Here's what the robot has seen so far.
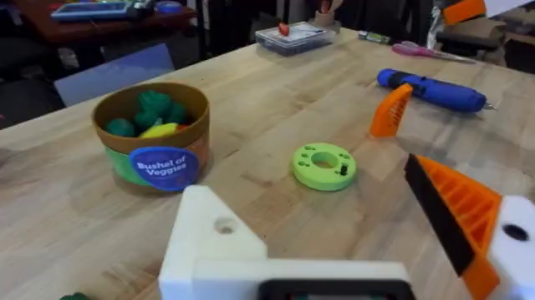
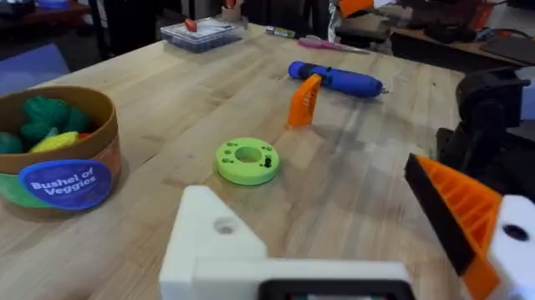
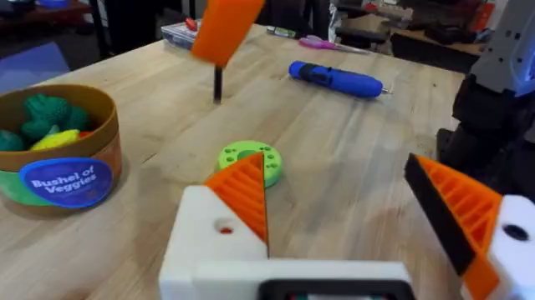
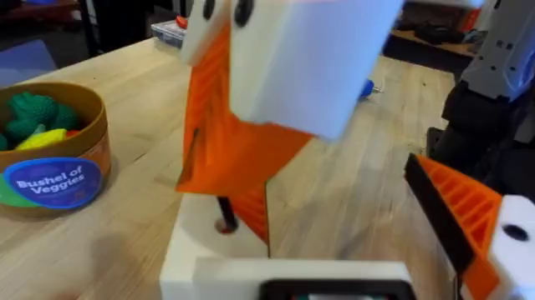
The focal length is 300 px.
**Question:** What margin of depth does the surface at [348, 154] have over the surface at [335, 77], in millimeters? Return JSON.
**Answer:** {"value_mm": 384}

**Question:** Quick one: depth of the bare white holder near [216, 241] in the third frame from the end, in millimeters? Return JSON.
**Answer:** {"value_mm": 100}

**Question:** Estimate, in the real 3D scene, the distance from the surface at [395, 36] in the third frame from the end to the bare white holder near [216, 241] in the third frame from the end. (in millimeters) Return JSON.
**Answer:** {"value_mm": 2024}

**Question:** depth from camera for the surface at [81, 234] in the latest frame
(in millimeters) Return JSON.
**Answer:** {"value_mm": 313}

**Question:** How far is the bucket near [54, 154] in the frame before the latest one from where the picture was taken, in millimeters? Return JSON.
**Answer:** {"value_mm": 277}

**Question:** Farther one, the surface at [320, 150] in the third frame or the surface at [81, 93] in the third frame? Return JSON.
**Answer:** {"value": "surface at [320, 150] in the third frame"}

